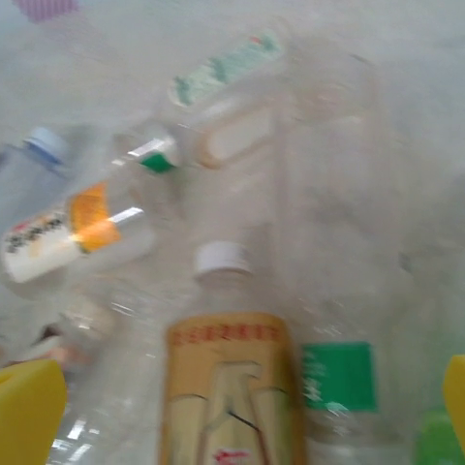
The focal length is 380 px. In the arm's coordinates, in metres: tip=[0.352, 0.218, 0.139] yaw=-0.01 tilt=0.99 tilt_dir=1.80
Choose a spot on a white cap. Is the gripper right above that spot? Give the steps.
White cap: at (222, 259)
Going straight down, the gripper lands at: (318, 401)
Offset right in the image ≈ -0.045 m
Offset up in the image ≈ 0.072 m
Image right, in the arm's axes = (cos(yaw), sin(yaw)) = (cos(-0.01), sin(-0.01)) = (1.000, -0.010)
Image up, in the arm's axes = (-sin(yaw), cos(yaw)) = (0.010, 1.000)
Move = offset right × image right + offset up × image up = -0.045 × (1.000, -0.010) + 0.072 × (0.010, 1.000) = (-0.044, 0.072) m
Goal = tip + move = (0.352, 0.218) + (-0.044, 0.072) = (0.308, 0.290) m
Length of the move = √((-0.044)² + 0.072²) = 0.084 m
Lined up (within 0.02 m)? 0.084 ≥ 0.02, so no
